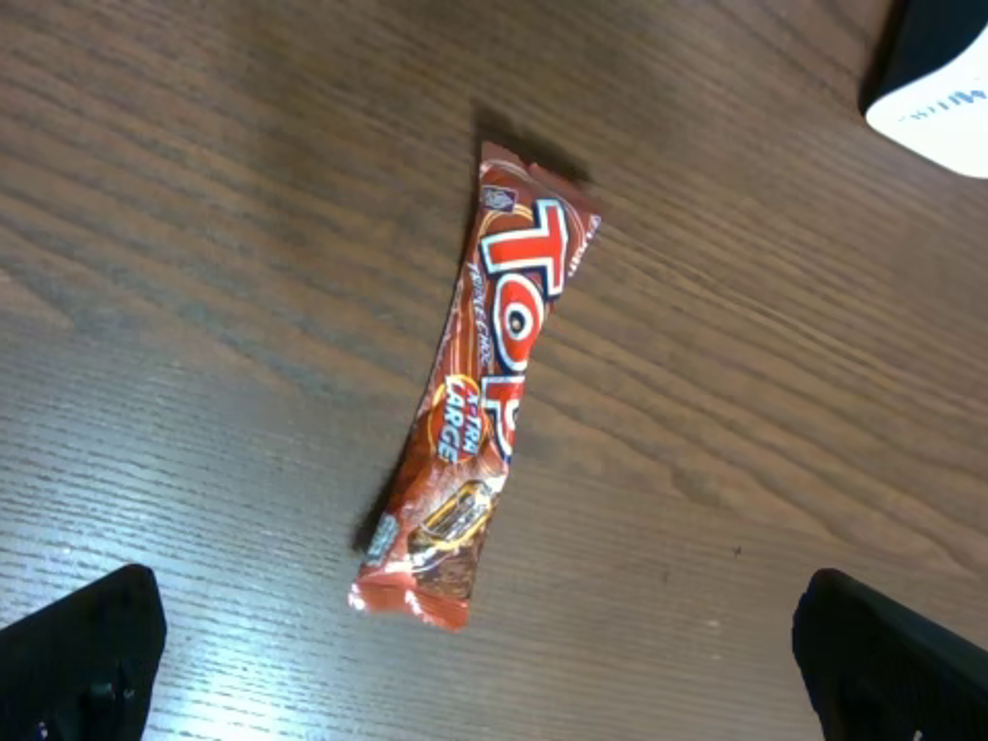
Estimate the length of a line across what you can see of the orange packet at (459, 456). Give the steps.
Actual size: about 16.9 cm
Edges: (412, 614), (545, 170)
Size in pixels = sqrt((545 - 412)^2 + (614 - 170)^2) = 463 px
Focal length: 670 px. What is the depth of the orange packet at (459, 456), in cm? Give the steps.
Depth = focal length * actual size / size in pixels = 670 * 16.9 / 463 = 24.5 cm
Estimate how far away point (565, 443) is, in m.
0.276
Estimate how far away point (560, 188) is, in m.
0.236
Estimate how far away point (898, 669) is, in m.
0.074
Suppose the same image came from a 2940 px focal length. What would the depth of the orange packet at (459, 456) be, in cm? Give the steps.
Depth = focal length * actual size / size in pixels = 2940 * 16.9 / 463 = 107.3 cm
